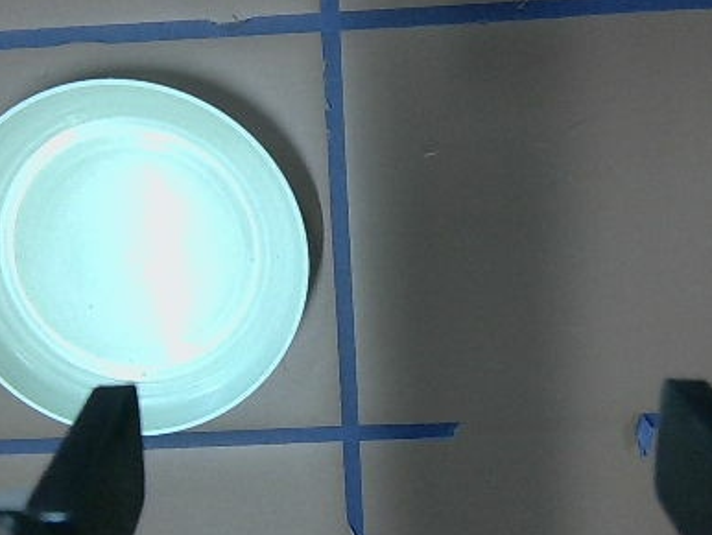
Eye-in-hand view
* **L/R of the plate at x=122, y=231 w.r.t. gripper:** Left.
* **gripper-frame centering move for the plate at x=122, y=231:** 5.3 in to the left and 1.8 in down.
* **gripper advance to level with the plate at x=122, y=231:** 12.1 in.
